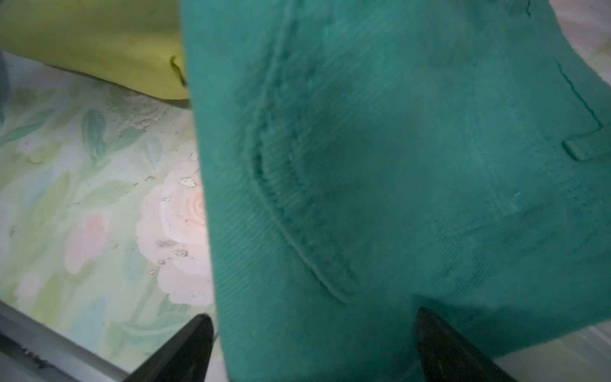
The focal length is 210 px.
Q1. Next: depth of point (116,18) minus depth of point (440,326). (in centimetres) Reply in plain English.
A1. Along the depth axis, point (116,18) lies beyond point (440,326) by 5.5 centimetres.

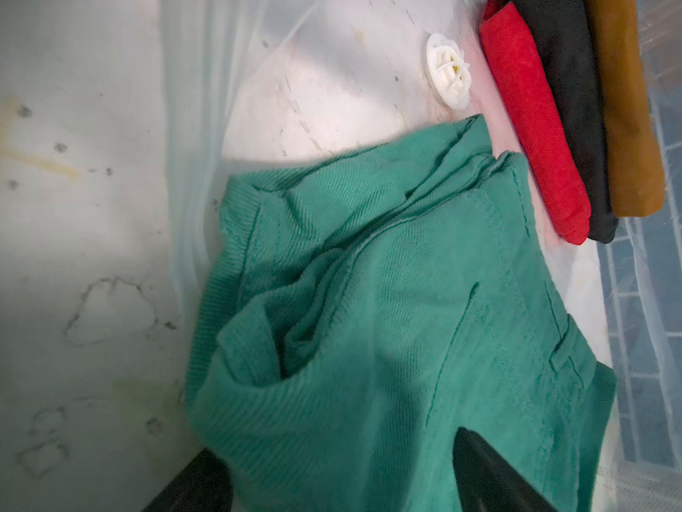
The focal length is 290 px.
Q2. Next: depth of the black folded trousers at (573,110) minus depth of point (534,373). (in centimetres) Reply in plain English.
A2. Along the depth axis, the black folded trousers at (573,110) lie beyond point (534,373) by 8.2 centimetres.

